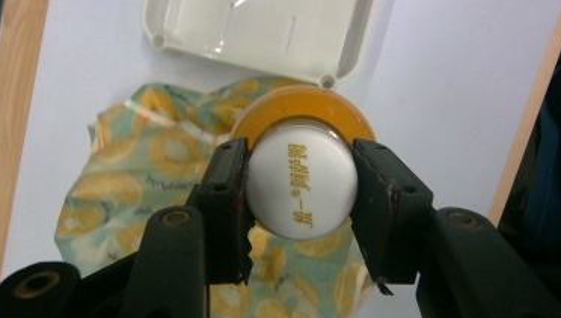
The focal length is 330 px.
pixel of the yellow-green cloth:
(139,201)
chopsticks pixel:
chopsticks not found
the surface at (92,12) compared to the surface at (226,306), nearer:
the surface at (226,306)
